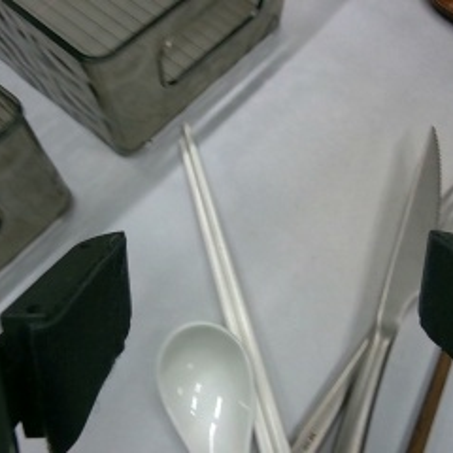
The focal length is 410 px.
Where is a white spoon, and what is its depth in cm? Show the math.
Pixel: (206, 384)
Endpoints: (159, 387), (253, 387)
Size in pixels = 253 - 159 = 94 px
True size ~ 4.4 cm
Distance from the camera = focal length * true size / size in pixels = 410 * 4.4 / 94 = 19.2 cm
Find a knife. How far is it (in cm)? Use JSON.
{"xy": [419, 216], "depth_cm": 21.8}
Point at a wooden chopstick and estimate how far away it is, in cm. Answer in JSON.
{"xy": [421, 429], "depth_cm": 19.4}
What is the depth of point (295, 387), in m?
0.20
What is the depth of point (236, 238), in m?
0.23
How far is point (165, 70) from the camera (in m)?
0.21
